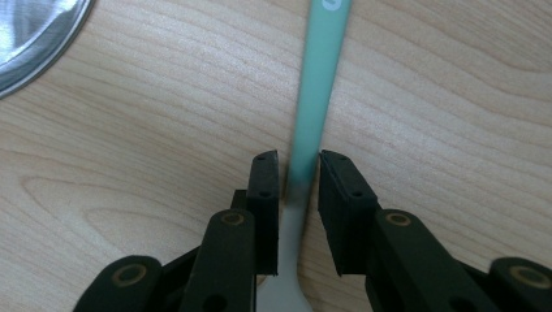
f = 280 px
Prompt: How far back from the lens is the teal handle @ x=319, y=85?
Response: 10.8cm

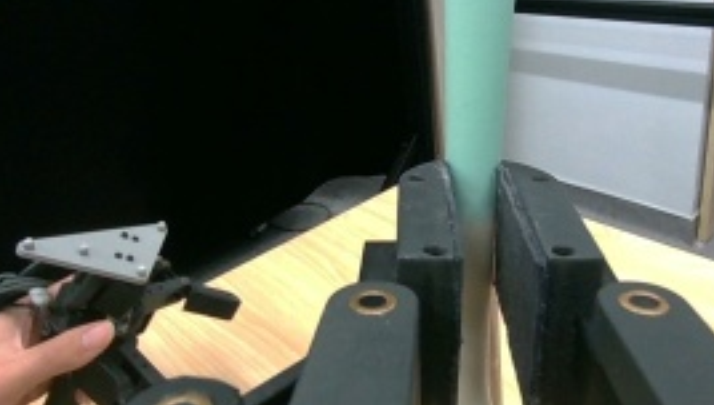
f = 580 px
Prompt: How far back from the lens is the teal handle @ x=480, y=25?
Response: 8.4cm

